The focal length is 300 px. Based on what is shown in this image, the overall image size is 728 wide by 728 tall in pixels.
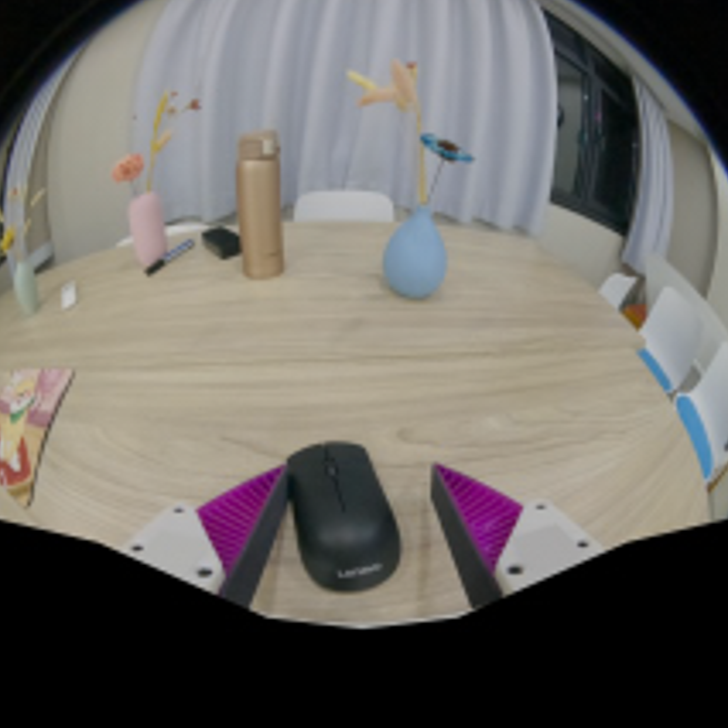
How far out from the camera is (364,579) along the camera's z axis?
121mm

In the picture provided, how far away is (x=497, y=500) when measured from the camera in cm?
10.6

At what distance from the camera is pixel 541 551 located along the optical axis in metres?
0.064

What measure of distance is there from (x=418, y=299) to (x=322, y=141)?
0.793 metres

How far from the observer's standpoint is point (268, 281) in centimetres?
40.4

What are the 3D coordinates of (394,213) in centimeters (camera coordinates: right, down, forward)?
(12.1, -58.6, 106.0)

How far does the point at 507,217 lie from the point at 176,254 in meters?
1.217

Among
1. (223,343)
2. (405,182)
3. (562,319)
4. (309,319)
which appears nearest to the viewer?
(223,343)

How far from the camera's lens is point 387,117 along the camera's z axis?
0.767 m

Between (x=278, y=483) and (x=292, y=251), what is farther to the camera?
(x=292, y=251)

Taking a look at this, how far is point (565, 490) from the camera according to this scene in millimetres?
196

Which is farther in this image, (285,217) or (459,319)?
(285,217)

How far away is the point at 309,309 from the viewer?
1.176 feet

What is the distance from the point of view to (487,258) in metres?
0.578

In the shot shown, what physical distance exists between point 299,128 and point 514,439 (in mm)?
1069

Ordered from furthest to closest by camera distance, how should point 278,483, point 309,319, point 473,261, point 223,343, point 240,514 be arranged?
point 473,261 → point 309,319 → point 223,343 → point 278,483 → point 240,514

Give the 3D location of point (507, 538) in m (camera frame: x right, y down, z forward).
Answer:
(0.048, 0.059, 0.080)

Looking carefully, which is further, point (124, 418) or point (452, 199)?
point (452, 199)

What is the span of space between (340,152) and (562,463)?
1097 mm

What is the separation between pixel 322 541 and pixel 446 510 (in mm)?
59

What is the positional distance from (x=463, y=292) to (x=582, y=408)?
252 millimetres

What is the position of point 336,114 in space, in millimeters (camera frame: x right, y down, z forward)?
(-93, -854, 751)

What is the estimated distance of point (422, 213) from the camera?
1.097 feet
